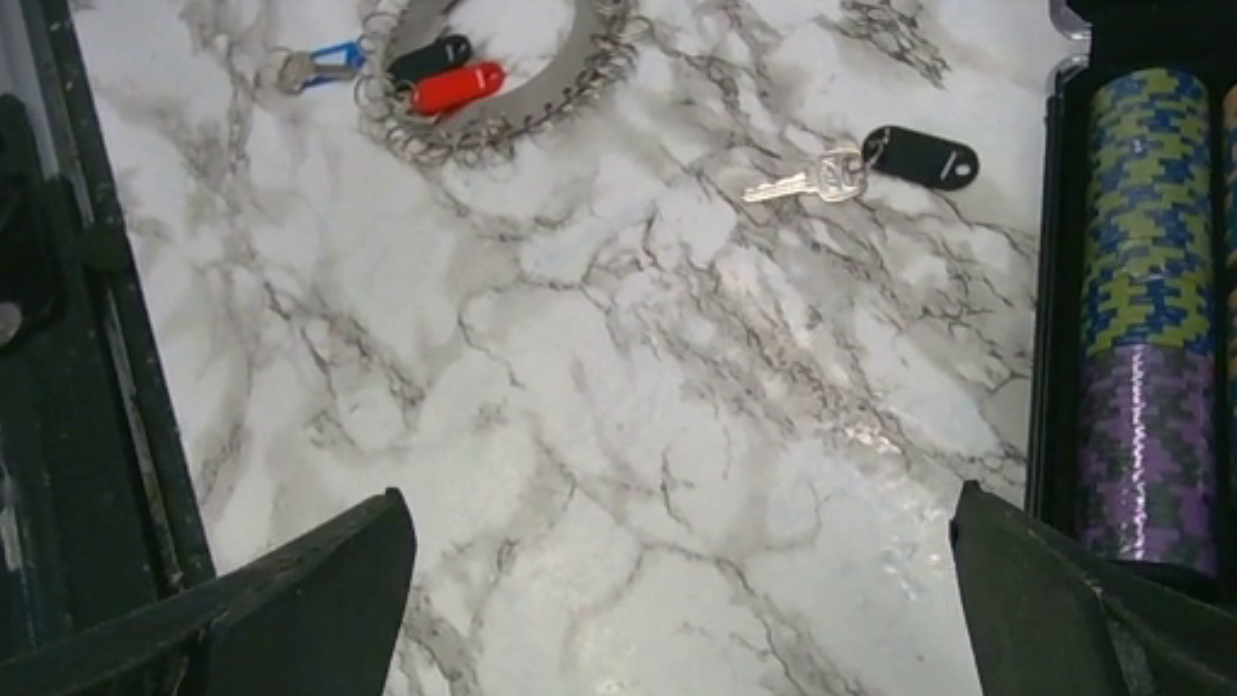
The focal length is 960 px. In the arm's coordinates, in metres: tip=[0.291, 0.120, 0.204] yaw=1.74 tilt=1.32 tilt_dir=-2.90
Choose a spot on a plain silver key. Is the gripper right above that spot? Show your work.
Plain silver key: at (840, 170)
Spot straight below the gripper: (853, 688)
Error right in the picture ≈ 0.008 m
Error up in the picture ≈ 0.207 m
Picture right, in the arm's axes = (cos(yaw), sin(yaw)) = (cos(1.74), sin(1.74)) = (-0.168, 0.986)
Picture up, in the arm's axes = (-sin(yaw), cos(yaw)) = (-0.986, -0.168)
Move = error right · picture right + error up · picture up = 0.008 · (-0.168, 0.986) + 0.207 · (-0.986, -0.168) = (-0.205, -0.027) m
Goal = tip + move = (0.291, 0.120) + (-0.205, -0.027) = (0.086, 0.093) m
Distance to move = √((-0.205)² + (-0.027)²) = 0.207 m
Lined up (within 0.02 m)? 0.207 ≥ 0.02, so no
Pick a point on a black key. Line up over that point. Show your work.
Black key: at (910, 156)
Spot straight below the gripper: (853, 688)
Error right in the picture ≈ 0.037 m
Error up in the picture ≈ 0.205 m
Picture right, in the arm's axes = (cos(yaw), sin(yaw)) = (cos(1.74), sin(1.74)) = (-0.168, 0.986)
Picture up, in the arm's axes = (-sin(yaw), cos(yaw)) = (-0.986, -0.168)
Move = error right · picture right + error up · picture up = 0.037 · (-0.168, 0.986) + 0.205 · (-0.986, -0.168) = (-0.208, 0.002) m
Goal = tip + move = (0.291, 0.120) + (-0.208, 0.002) = (0.083, 0.122) m
Distance to move = √((-0.208)² + 0.002²) = 0.208 m
Lined up to begin with (within 0.02 m)? 0.208 ≥ 0.02, so no
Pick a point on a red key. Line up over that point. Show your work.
Red key: at (440, 95)
Spot straight below the gripper: (853, 688)
Error right in the picture ≈ -0.187 m
Error up in the picture ≈ 0.291 m
Picture right, in the arm's axes = (cos(yaw), sin(yaw)) = (cos(1.74), sin(1.74)) = (-0.168, 0.986)
Picture up, in the arm's axes = (-sin(yaw), cos(yaw)) = (-0.986, -0.168)
Move = error right · picture right + error up · picture up = -0.187 · (-0.168, 0.986) + 0.291 · (-0.986, -0.168) = (-0.256, -0.233) m
Goal = tip + move = (0.291, 0.120) + (-0.256, -0.233) = (0.035, -0.113) m
Distance to move = √((-0.256)² + (-0.233)²) = 0.346 m
Lined up to begin with (within 0.02 m)? 0.346 ≥ 0.02, so no
